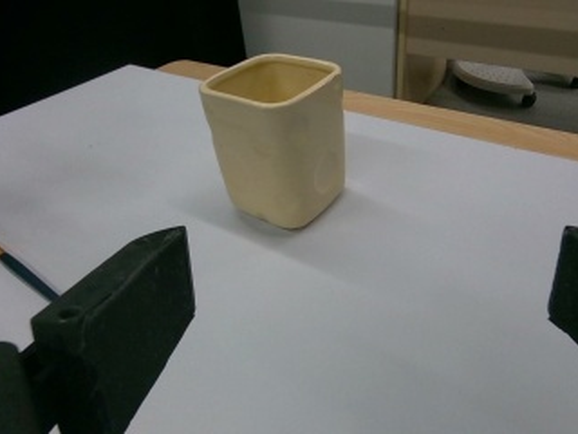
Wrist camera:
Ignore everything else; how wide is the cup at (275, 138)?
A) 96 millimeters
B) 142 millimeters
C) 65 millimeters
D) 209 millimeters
A)
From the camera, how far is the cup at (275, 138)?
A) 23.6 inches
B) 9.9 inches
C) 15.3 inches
B)
